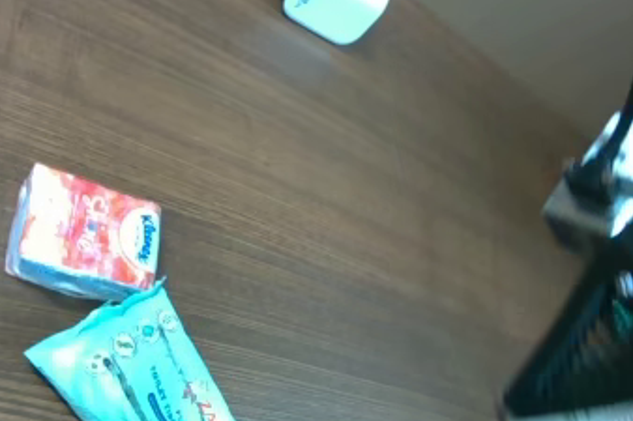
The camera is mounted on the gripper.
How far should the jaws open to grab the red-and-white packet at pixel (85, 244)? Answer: 2.9 inches
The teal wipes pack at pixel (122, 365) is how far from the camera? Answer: 11.5 inches
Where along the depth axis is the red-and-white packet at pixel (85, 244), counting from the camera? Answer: 11.9 inches
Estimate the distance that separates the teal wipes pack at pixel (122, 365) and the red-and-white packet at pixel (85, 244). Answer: 2.5 inches
